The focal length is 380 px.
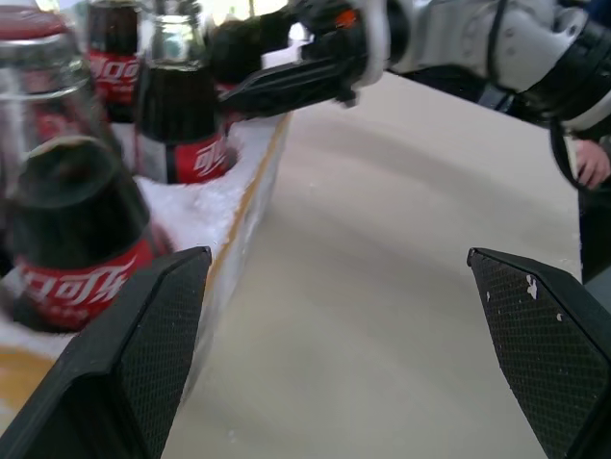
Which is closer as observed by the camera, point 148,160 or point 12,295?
point 12,295

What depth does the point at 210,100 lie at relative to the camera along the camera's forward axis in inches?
7.84

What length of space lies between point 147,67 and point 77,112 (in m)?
0.080

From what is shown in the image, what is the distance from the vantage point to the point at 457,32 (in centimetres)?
25.6

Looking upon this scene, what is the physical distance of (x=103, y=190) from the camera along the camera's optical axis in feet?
0.406

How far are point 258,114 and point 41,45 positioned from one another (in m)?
0.134

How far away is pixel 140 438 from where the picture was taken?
0.062 metres

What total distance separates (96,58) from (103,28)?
0.062ft

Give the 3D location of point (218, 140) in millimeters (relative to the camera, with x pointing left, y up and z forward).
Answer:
(47, 49, 208)

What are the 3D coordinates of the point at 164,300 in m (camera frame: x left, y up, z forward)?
(0.027, -0.014, 0.072)

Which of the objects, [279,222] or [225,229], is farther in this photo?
[279,222]

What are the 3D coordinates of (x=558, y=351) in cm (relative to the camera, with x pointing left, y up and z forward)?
(-4.5, -2.2, 6.7)

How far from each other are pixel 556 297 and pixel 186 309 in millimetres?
75

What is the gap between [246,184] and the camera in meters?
0.215

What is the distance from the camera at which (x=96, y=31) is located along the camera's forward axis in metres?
0.241

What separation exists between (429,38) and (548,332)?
24.8cm

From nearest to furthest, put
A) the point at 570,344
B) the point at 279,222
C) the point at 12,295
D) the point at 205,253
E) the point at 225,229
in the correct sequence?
1. the point at 570,344
2. the point at 205,253
3. the point at 12,295
4. the point at 225,229
5. the point at 279,222

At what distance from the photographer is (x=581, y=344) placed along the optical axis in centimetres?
6.2

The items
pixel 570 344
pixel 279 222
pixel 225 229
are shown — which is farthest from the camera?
pixel 279 222

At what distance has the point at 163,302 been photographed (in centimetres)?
7.2

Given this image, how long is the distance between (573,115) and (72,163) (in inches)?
12.20

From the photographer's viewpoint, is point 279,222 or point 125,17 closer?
point 125,17

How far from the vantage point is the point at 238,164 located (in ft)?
0.731
